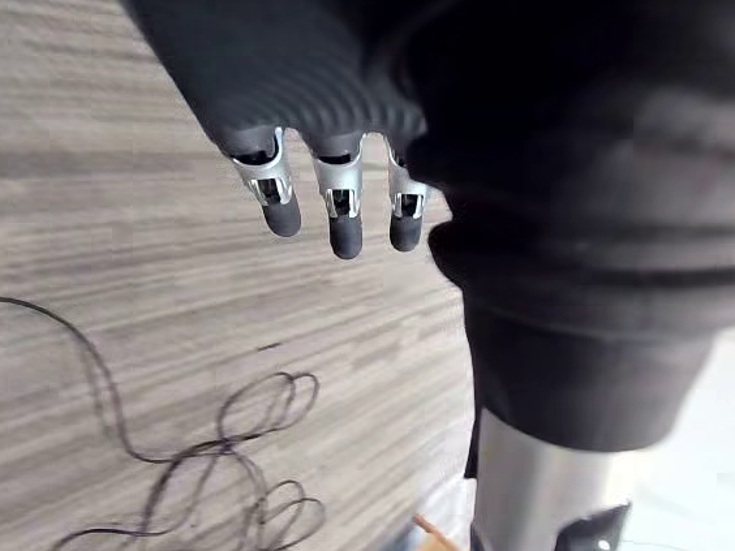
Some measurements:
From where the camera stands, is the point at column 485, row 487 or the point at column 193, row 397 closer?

The point at column 485, row 487 is closest.

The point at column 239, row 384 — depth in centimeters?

Roughly 69.5 centimeters.

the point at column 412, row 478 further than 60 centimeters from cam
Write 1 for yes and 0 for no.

1

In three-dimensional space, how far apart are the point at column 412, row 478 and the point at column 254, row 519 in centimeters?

Estimated: 60.2 centimeters.

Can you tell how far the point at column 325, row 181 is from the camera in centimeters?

The depth is 15.7 centimeters.

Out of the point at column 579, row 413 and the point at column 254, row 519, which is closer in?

That's the point at column 579, row 413.

